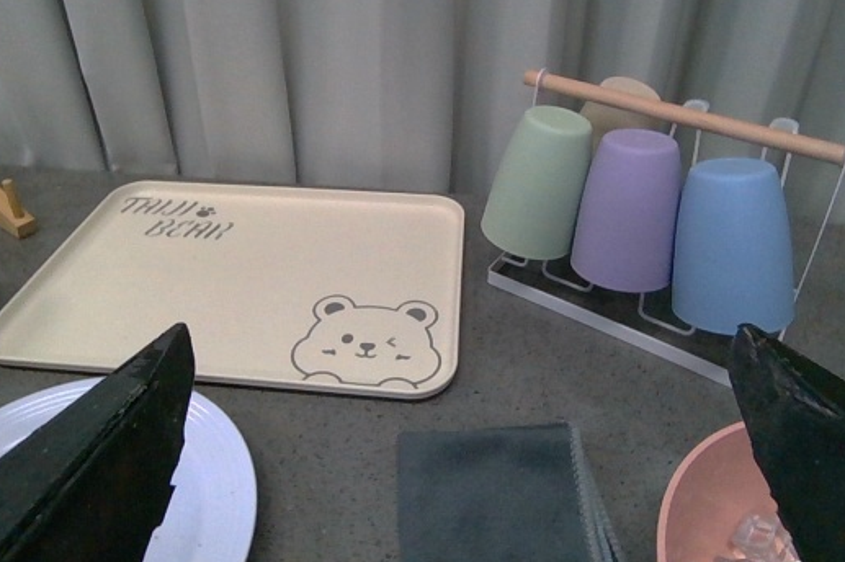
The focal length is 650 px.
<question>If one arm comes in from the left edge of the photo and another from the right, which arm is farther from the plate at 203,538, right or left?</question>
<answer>right</answer>
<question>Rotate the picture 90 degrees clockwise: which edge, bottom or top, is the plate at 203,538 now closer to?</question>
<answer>top</answer>
